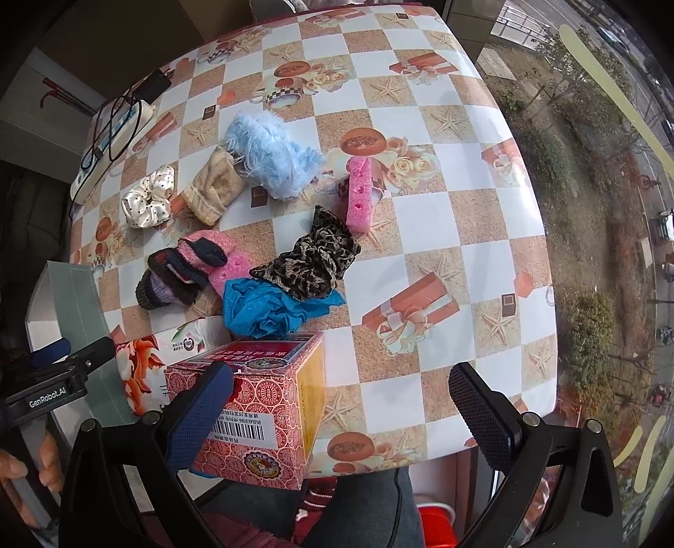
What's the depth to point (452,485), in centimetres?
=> 77.6cm
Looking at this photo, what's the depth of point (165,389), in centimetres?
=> 21.2cm
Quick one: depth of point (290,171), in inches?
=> 8.8in
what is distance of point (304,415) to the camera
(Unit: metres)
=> 0.152m
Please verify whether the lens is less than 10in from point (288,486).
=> yes
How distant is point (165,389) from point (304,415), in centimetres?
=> 17.1cm
